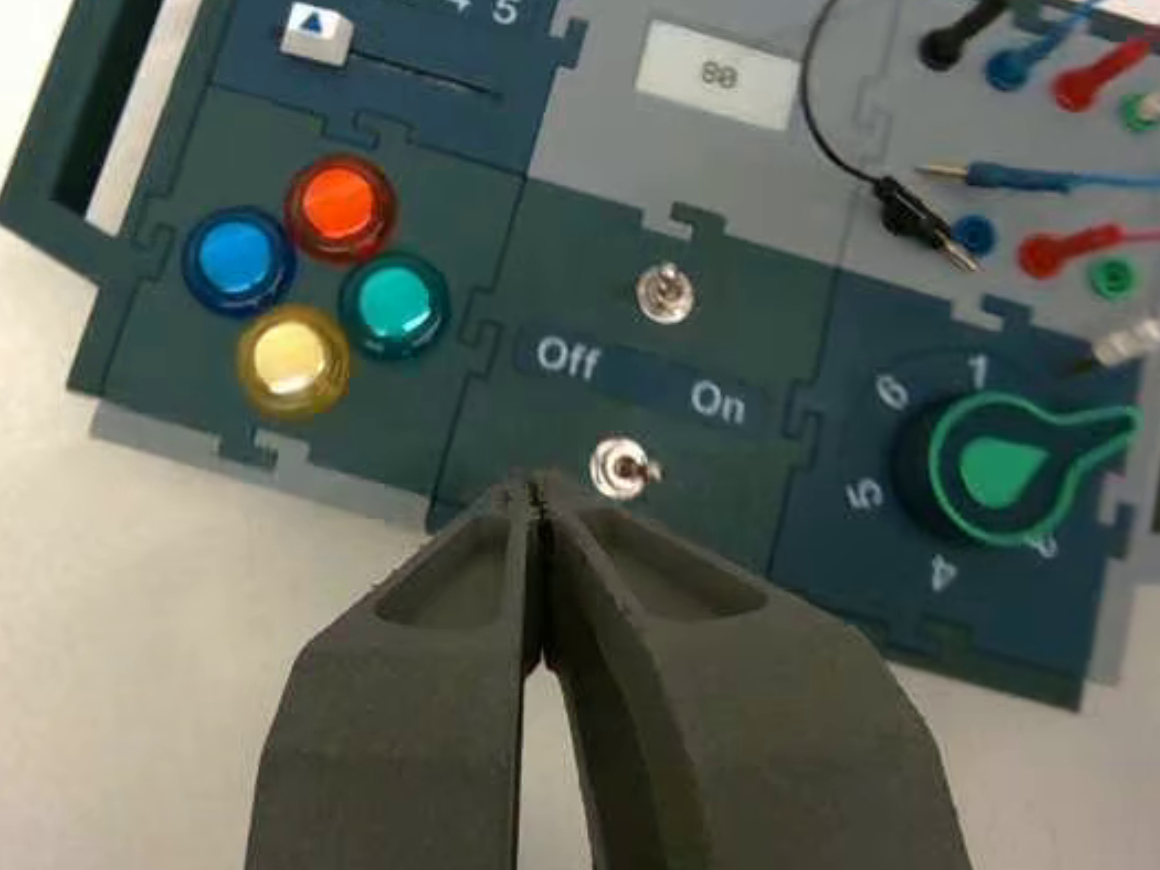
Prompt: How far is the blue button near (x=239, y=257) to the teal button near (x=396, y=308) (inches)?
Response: About 1.9 in.

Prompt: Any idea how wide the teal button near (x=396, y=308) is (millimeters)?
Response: About 31 mm.

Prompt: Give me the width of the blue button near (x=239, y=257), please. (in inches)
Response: About 1.2 in.

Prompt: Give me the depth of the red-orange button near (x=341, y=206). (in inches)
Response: About 10.9 in.

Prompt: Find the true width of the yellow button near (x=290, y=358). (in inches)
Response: About 1.3 in.

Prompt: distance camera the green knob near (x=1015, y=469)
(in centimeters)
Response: About 26.5 cm.

